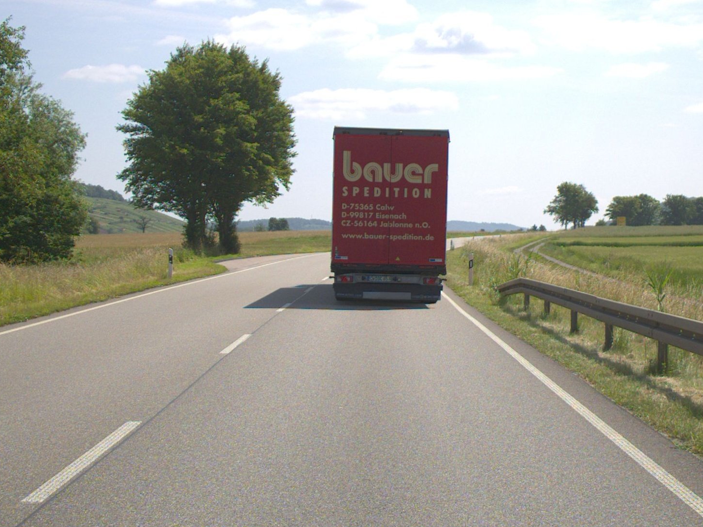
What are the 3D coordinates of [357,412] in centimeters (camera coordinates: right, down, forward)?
(5, 129, 1444)

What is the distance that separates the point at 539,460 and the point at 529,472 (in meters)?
0.46

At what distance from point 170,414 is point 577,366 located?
7224 millimetres

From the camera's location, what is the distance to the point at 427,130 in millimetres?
35818

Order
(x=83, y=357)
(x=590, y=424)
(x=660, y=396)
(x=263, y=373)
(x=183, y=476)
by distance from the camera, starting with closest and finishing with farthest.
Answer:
(x=183, y=476) < (x=590, y=424) < (x=660, y=396) < (x=263, y=373) < (x=83, y=357)

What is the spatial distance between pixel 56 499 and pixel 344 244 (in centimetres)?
2580

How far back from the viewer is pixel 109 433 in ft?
41.9

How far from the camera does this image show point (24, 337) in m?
24.2

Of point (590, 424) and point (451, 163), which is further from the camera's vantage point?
point (451, 163)

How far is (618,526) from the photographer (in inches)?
352

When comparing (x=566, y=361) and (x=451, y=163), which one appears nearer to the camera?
(x=566, y=361)

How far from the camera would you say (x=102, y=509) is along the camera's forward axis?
30.5ft

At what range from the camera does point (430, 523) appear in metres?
8.79

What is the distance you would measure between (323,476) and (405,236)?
83.2 feet

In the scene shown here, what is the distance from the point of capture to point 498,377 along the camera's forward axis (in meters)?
18.1

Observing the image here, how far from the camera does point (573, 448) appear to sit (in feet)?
39.8

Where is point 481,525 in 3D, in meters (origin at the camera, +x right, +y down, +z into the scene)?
(0.70, 1.39, 8.83)

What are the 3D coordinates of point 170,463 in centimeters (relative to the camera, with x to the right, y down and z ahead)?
(-121, 133, 1110)

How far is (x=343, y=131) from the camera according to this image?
35720 mm

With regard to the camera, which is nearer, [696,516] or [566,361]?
[696,516]

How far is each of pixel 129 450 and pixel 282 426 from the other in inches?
75.6

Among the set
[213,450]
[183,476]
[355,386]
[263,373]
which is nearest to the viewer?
[183,476]

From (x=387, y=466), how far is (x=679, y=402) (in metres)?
4.69
